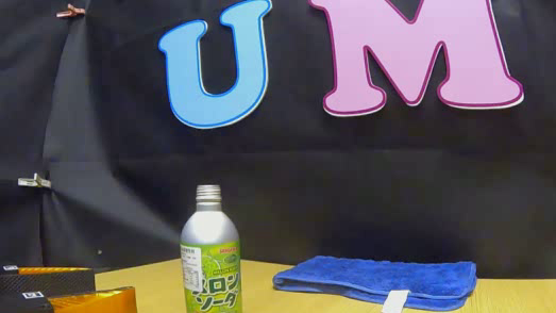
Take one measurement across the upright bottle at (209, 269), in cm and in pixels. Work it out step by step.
Real span ~ 6.5 cm
Opposite edges: (181, 270), (241, 268)
Apparent span = sqrt((241 - 181)**2 + (270 - 268)**2) = 60 px
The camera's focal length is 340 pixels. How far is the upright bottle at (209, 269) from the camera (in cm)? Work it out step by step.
Depth = focal length * real span / apparent span = 340 * 6.5 / 60 = 36.8 cm
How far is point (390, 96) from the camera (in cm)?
60.4
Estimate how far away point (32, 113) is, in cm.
86.6
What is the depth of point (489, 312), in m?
0.42
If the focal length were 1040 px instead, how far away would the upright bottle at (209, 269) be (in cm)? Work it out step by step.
Depth = focal length * real span / apparent span = 1040 * 6.5 / 60 = 112.7 cm
